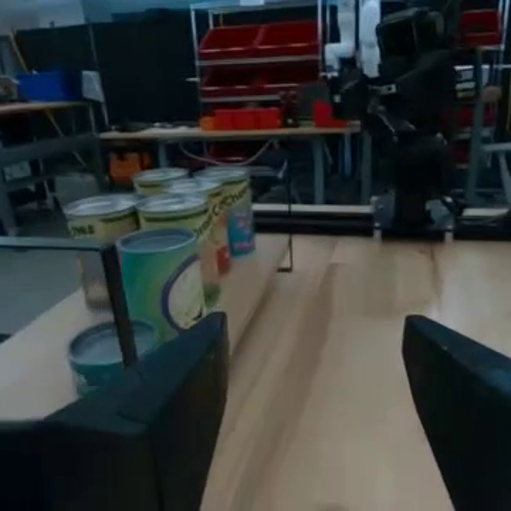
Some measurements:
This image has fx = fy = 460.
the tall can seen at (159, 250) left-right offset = Left by 4.2 in
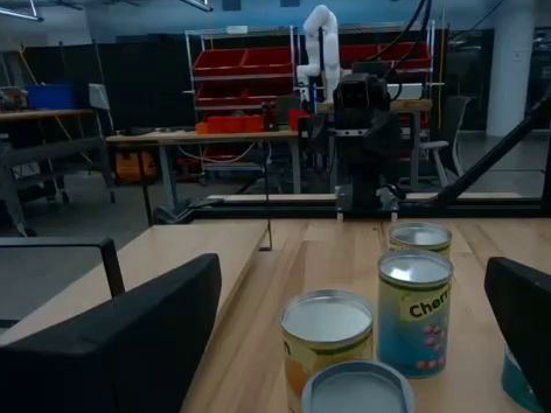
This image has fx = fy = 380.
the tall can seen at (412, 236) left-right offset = Right by 2.9 in
